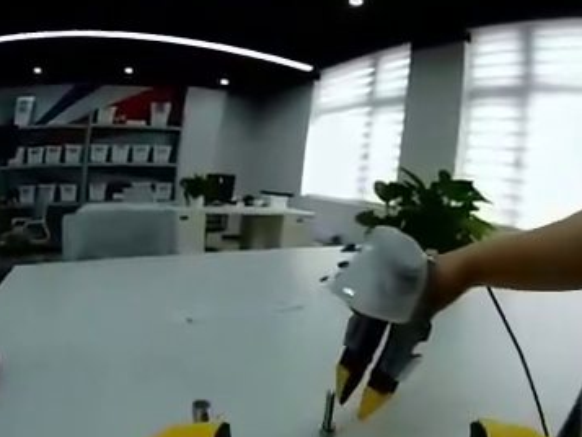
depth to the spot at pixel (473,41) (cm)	241
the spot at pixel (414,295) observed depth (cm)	26
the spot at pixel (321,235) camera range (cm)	390
